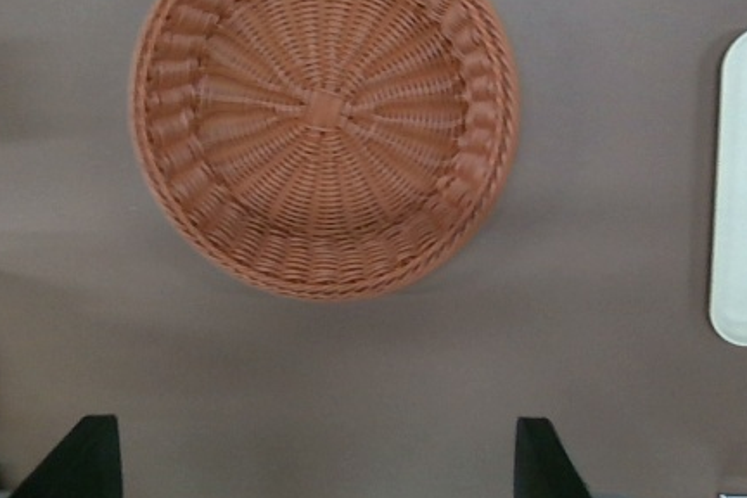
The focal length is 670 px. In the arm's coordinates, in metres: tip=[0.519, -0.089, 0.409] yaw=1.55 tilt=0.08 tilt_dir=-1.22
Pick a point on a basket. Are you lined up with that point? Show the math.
Basket: pixel (322, 99)
Where the gripper would land: (391, 181)
Gap right in the picture ≈ -0.054 m
Gap up in the picture ≈ 0.067 m
Picture right, in the arm's axes = (cos(yaw), sin(yaw)) = (cos(1.55), sin(1.55)) = (0.021, 1.000)
Picture up, in the arm's axes = (-sin(yaw), cos(yaw)) = (-1.000, 0.021)
Move = gap right × picture right + gap up × picture up = -0.054 × (0.021, 1.000) + 0.067 × (-1.000, 0.021) = (-0.068, -0.053) m
Goal = tip + move = (0.519, -0.089) + (-0.068, -0.053) = (0.451, -0.142) m
Distance to move = √((-0.068)² + (-0.053)²) = 0.086 m
Lined up (within 0.02 m)? 0.086 ≥ 0.02, so no
